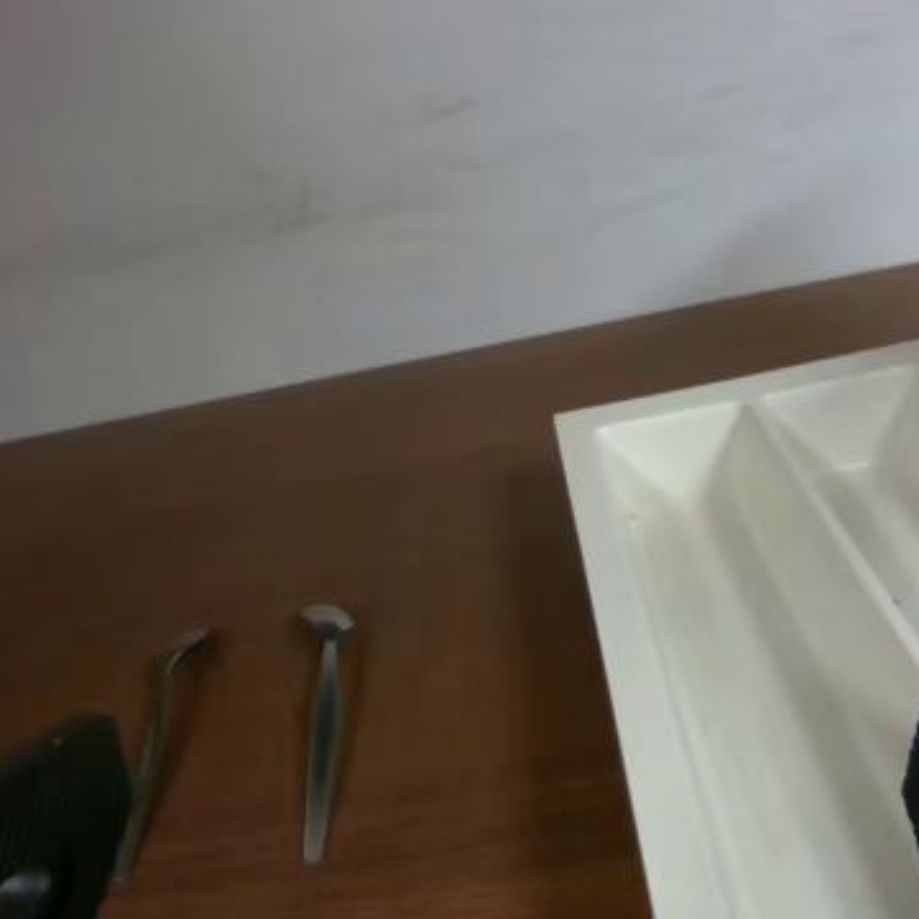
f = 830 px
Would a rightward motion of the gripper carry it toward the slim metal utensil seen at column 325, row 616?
no
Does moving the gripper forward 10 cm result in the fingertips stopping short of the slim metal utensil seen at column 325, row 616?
yes
